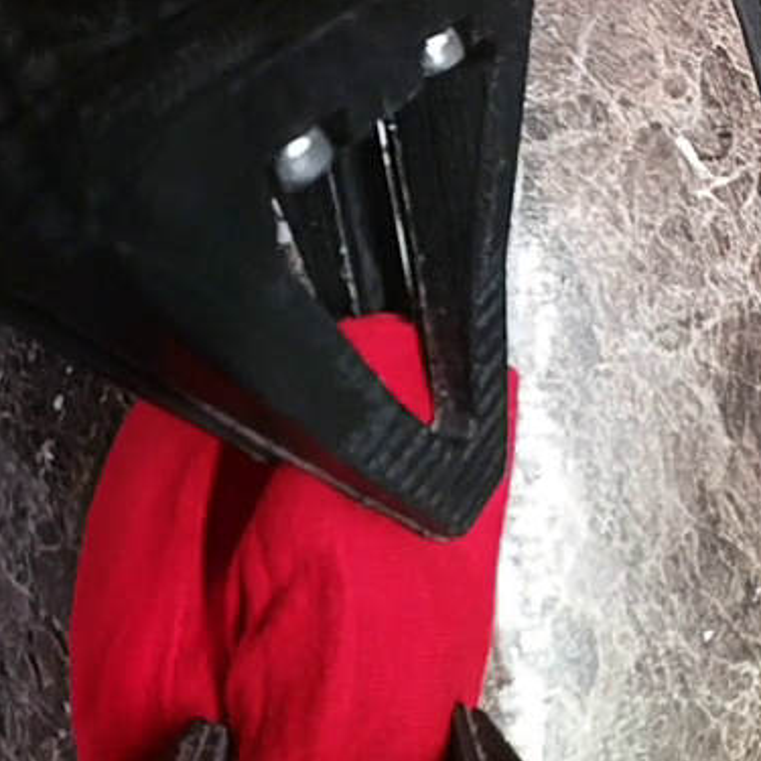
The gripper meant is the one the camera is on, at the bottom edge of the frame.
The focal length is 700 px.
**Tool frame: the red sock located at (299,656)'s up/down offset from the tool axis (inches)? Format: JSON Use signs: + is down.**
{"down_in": -0.8}

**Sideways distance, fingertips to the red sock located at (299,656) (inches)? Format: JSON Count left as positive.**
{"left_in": 0.2}

